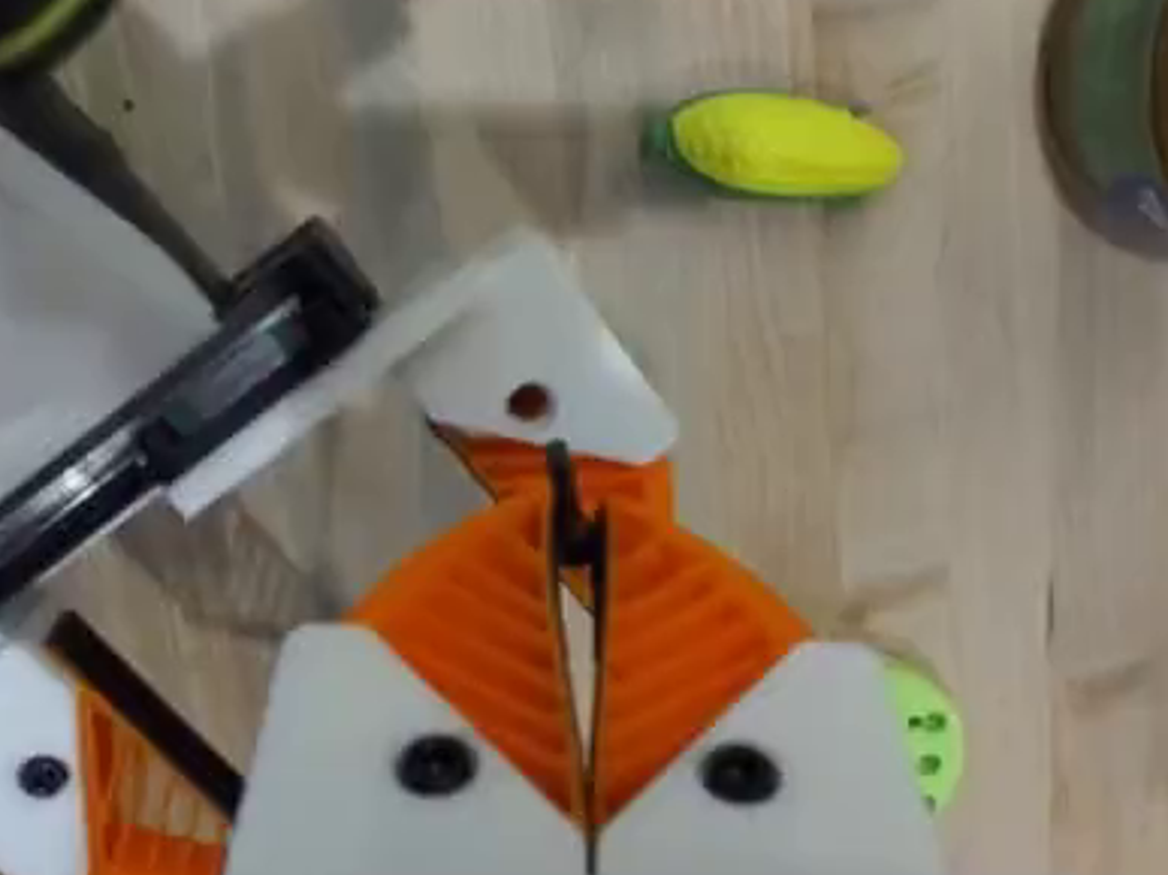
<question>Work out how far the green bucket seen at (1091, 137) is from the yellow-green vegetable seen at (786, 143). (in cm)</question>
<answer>10.6 centimetres.</answer>
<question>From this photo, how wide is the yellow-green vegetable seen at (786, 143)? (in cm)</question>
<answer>3.3 centimetres.</answer>
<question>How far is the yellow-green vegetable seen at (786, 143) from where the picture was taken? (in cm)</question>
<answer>36.4 centimetres.</answer>
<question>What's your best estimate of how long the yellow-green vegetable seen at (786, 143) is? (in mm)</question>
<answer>87 millimetres.</answer>
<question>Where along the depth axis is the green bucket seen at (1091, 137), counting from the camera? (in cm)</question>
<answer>37.4 centimetres.</answer>
